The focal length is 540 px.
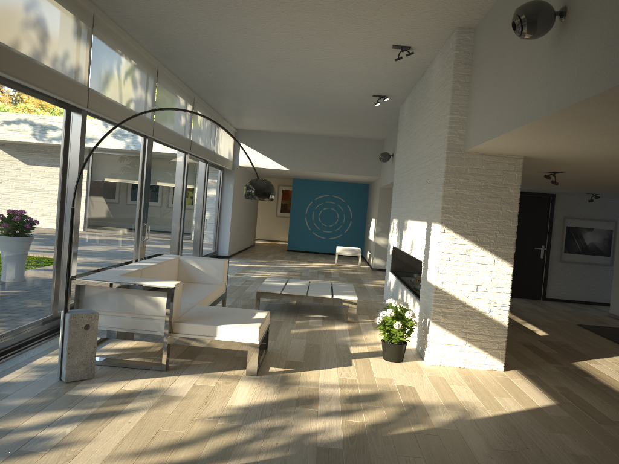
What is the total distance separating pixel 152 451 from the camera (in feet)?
9.18

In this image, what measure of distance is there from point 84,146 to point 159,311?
193 centimetres

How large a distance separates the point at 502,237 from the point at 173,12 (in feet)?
12.0

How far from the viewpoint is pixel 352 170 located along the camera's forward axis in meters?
12.5

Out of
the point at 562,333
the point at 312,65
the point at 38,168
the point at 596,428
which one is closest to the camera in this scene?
the point at 596,428

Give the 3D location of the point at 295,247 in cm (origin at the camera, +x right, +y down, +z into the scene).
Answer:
(-43, 67, 1607)

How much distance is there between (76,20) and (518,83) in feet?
12.1

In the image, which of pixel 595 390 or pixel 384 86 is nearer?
pixel 595 390

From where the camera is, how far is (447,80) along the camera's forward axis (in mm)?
4969

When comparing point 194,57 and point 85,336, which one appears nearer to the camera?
point 85,336

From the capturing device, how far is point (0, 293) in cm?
414

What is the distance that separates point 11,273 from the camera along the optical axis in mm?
4270

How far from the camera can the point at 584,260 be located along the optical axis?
31.9 feet

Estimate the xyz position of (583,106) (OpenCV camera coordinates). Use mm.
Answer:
(1372, -597, 2688)

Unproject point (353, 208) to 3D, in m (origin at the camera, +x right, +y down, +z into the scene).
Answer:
(1.32, -0.51, 15.98)

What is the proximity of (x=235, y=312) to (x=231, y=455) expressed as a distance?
6.35 ft

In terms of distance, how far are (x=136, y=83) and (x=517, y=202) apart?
4.34 m

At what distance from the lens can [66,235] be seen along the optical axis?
16.4 ft

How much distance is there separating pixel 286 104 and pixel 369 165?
155 inches

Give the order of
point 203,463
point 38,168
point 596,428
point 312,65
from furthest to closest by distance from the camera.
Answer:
point 312,65, point 38,168, point 596,428, point 203,463

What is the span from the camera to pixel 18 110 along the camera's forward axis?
4188mm

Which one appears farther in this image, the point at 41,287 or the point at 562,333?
the point at 562,333

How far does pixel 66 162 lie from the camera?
498 centimetres
